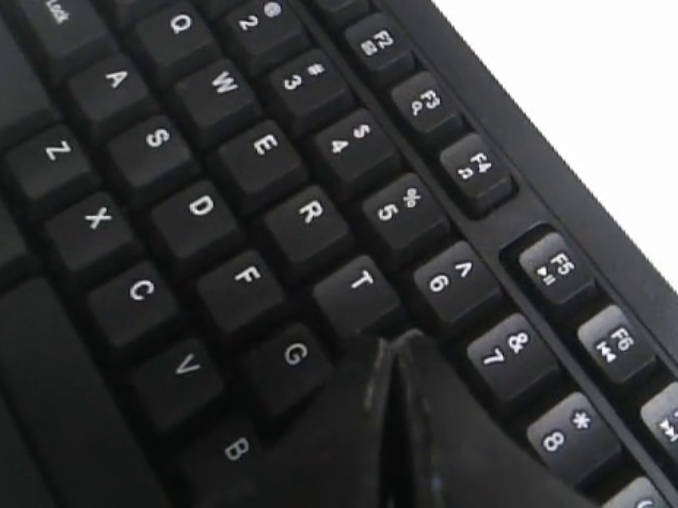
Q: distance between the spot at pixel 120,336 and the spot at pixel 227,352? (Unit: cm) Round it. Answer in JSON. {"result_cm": 2}
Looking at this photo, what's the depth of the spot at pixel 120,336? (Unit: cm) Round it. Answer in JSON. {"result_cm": 15}
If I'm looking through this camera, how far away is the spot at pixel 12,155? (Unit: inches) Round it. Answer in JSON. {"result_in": 6}
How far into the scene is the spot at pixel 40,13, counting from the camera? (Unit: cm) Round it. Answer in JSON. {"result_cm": 17}
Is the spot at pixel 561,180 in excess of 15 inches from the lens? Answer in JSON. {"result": false}
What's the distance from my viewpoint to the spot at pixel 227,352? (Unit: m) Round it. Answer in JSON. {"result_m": 0.15}
